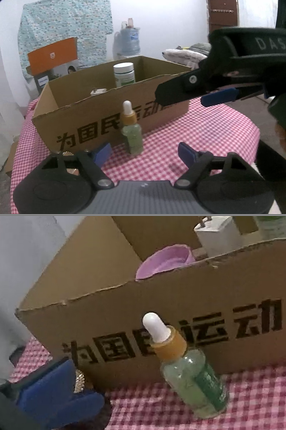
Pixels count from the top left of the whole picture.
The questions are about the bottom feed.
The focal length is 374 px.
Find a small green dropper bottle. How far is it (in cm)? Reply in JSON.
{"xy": [195, 377], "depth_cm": 24.0}
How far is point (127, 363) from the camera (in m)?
0.303
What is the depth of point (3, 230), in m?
1.384
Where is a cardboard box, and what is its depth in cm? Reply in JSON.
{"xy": [284, 312], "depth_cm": 23.8}
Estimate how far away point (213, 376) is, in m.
0.253
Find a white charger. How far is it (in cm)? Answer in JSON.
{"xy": [216, 231], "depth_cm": 38.6}
